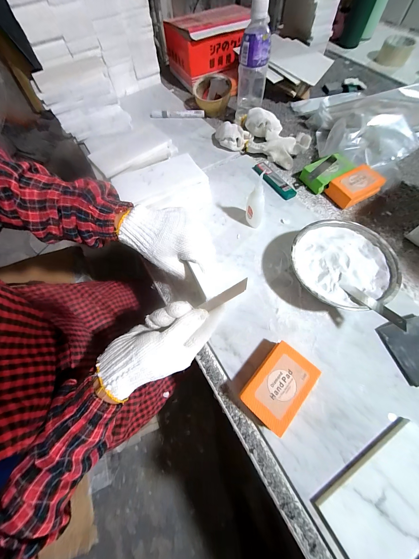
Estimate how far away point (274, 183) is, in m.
0.43
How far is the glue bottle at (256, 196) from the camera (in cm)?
35.8
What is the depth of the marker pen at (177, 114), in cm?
55.4
